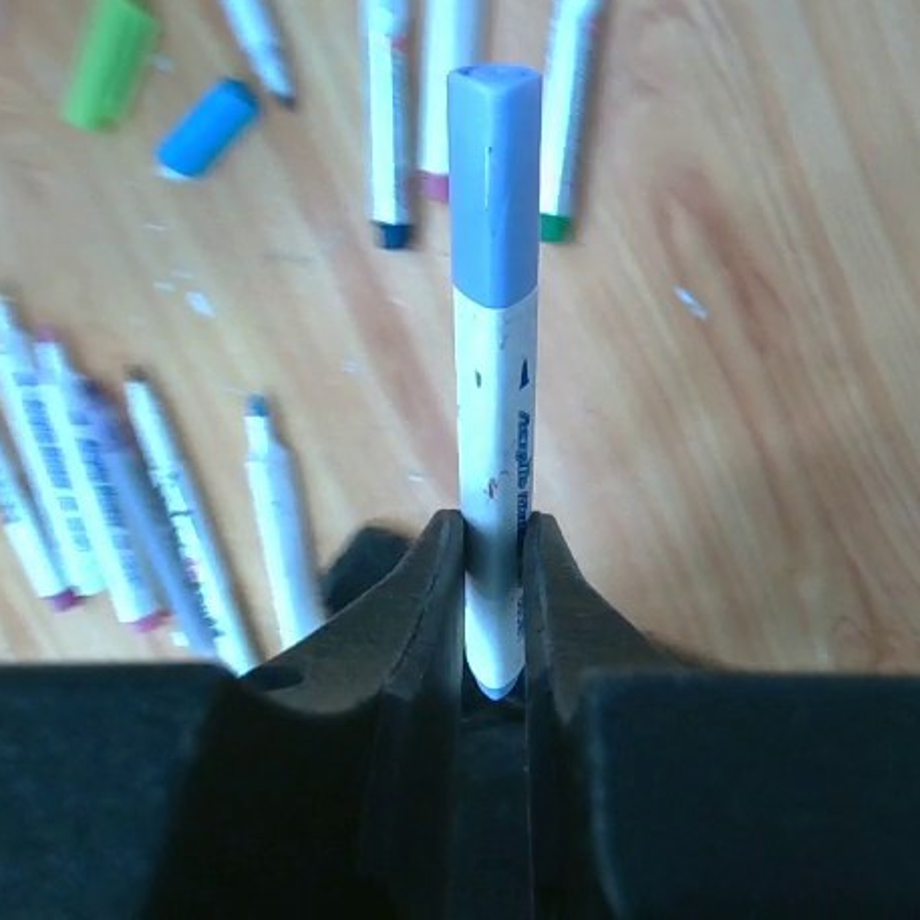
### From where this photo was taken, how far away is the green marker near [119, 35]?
0.22 m.

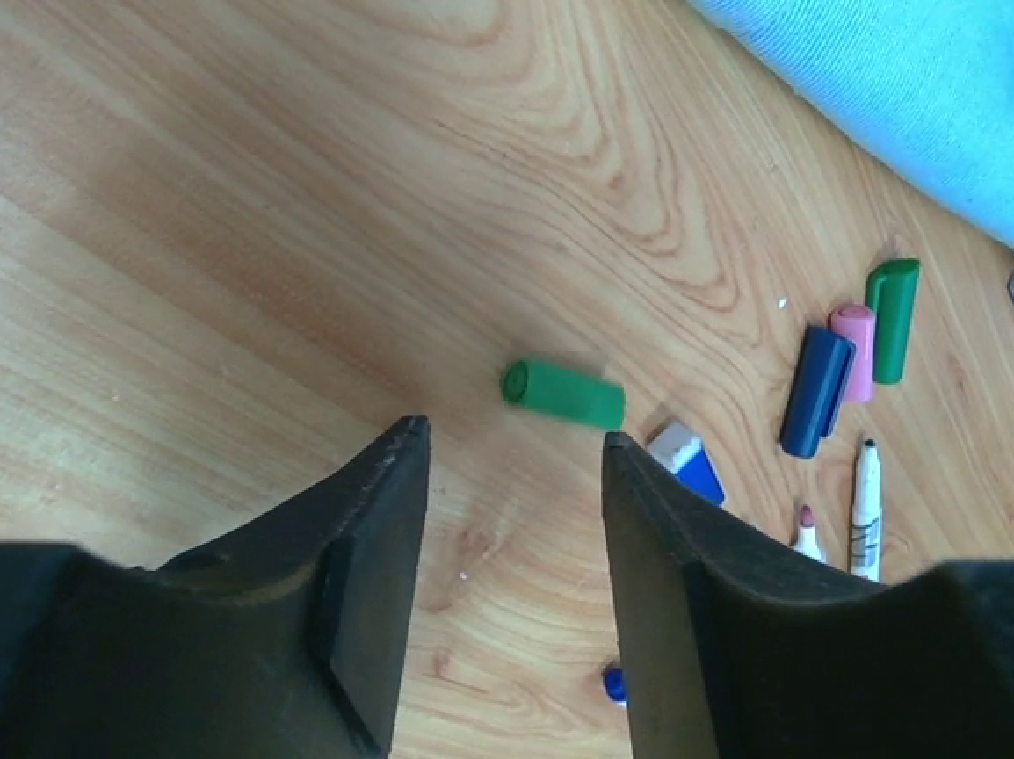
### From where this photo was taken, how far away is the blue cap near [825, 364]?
0.21 m.

